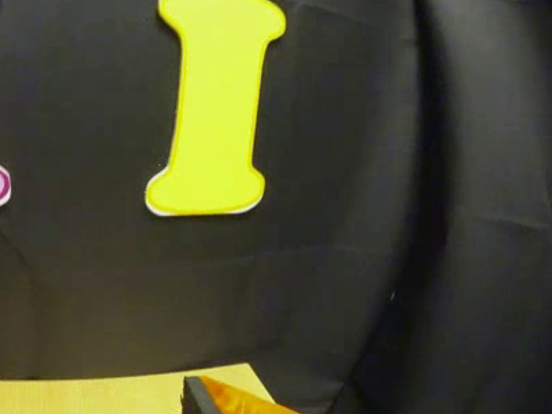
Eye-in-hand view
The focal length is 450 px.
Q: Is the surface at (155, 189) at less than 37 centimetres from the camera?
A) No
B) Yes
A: A
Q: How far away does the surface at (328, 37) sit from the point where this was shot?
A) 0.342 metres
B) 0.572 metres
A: B
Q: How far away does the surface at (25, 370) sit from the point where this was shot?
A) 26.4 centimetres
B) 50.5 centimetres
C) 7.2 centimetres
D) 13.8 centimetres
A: B
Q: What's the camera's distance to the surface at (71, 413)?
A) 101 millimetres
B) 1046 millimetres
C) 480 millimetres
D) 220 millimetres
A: C
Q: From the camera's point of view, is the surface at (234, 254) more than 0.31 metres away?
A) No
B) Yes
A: B
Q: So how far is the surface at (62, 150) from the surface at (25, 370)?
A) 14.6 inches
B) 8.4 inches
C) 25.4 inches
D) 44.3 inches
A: A
